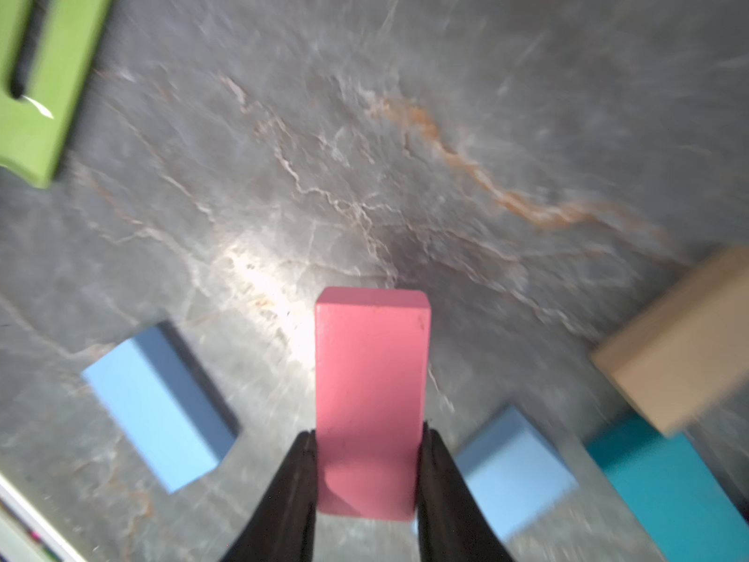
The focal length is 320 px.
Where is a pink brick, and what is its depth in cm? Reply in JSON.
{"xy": [373, 389], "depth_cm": 7.9}
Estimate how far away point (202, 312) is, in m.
0.132
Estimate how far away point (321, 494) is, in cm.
8.8
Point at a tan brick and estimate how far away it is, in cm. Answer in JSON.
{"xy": [708, 340], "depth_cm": 10.4}
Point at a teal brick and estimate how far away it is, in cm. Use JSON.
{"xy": [670, 491], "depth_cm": 11.4}
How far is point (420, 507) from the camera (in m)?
0.083
